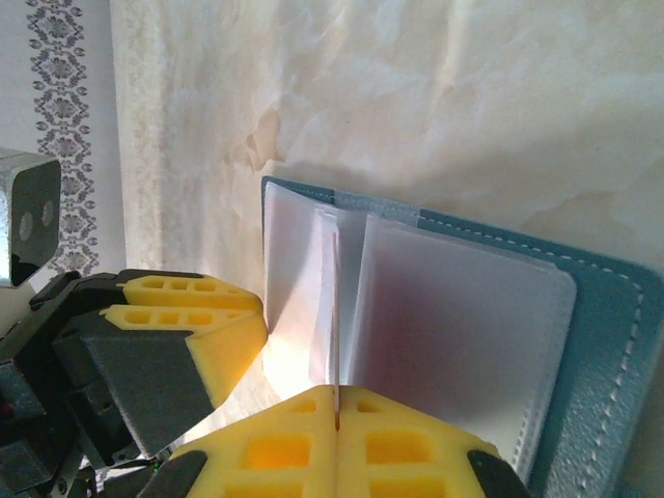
Question: Which lies at a shorter distance from the camera: the point at [628, 46] or the point at [417, 392]?
Answer: point at [628, 46]

Question: Depth estimate for the point at [271, 189], please. (in millimetres)
Answer: 169

Question: Report the depth value at the point at [266, 319]. (in millimetres)
Answer: 189

